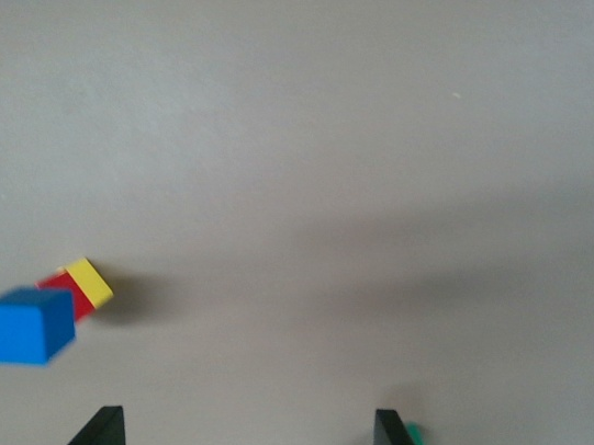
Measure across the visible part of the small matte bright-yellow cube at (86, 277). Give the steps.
Physical size ≈ 5.2 cm
Endpoints: (74, 262), (105, 302)
Size in the image = √((105 - 74)² + (302 - 262)²) = 51 px
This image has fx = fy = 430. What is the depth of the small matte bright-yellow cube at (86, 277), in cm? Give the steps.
Depth = focal length × physical size / size in the image = 430 × 5.2 / 51 = 43.8 cm
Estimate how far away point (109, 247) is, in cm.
46.1
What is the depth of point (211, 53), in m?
0.409
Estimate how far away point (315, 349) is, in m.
0.484
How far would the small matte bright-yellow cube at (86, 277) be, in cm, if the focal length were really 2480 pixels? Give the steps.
Depth = focal length × physical size / size in the image = 2480 × 5.2 / 51 = 252.9 cm
